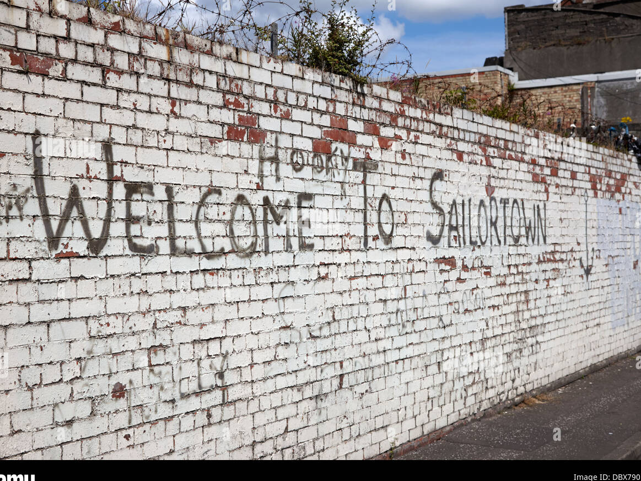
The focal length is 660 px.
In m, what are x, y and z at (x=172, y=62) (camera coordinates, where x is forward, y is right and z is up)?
(4.28, -0.96, 1.15)

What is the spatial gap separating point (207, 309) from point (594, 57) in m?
24.1

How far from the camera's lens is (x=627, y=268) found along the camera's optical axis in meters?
11.6

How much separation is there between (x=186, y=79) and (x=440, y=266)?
137 inches

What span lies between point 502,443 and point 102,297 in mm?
4340

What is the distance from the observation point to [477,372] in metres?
7.37

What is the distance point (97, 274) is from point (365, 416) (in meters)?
2.91

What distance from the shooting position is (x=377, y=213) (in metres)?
5.99

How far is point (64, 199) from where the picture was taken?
363 cm

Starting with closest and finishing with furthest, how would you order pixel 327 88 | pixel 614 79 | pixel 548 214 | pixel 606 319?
pixel 327 88 → pixel 548 214 → pixel 606 319 → pixel 614 79

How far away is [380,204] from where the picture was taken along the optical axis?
19.8 feet

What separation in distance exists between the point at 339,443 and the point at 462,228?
285cm

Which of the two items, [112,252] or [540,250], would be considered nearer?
[112,252]

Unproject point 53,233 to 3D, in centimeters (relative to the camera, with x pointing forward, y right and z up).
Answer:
(356, -145, 4)

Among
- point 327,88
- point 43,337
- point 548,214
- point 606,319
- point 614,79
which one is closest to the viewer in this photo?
point 43,337

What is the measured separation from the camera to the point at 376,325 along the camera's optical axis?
19.5 ft

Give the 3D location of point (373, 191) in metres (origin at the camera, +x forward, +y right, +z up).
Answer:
(5.95, 0.48, 0.44)

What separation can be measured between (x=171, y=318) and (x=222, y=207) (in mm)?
844

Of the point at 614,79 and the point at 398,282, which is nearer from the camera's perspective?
the point at 398,282

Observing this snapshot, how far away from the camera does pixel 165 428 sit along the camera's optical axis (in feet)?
13.5

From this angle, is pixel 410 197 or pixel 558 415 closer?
pixel 410 197

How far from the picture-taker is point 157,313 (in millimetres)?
4094

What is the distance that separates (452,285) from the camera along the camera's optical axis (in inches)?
275
